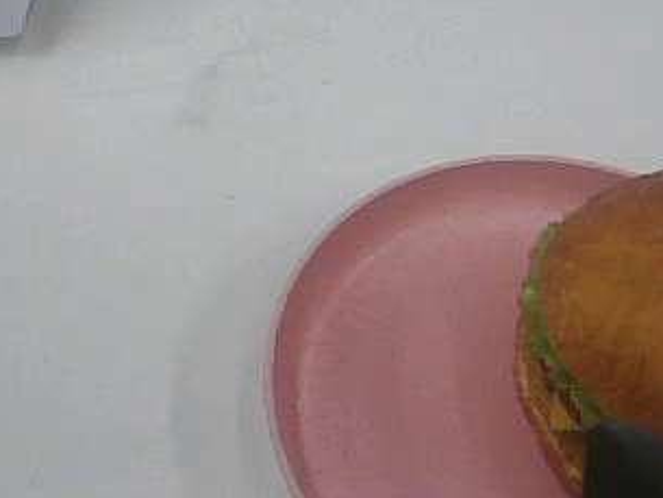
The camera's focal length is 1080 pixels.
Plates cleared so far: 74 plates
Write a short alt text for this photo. A burger with lettuce sits on a round pink plate, partly cut off at the right edge of the frame.
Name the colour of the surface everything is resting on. The surface is white.
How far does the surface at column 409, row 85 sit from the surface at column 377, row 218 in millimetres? roughly 112 mm
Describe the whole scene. A round pink plate sits on a pale, slightly marked surface, holding a burger with a browned bun, green lettuce and what looks like a slice of cheese. The burger runs off the right side of the view, and a dark object pokes in near the bottom right corner. Part of a greyish item shows in the top left corner.
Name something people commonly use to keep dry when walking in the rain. An umbrella
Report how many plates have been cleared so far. 74 plates
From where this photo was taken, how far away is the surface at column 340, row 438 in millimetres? roughly 391 mm
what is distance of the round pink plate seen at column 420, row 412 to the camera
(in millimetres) roughly 400 mm
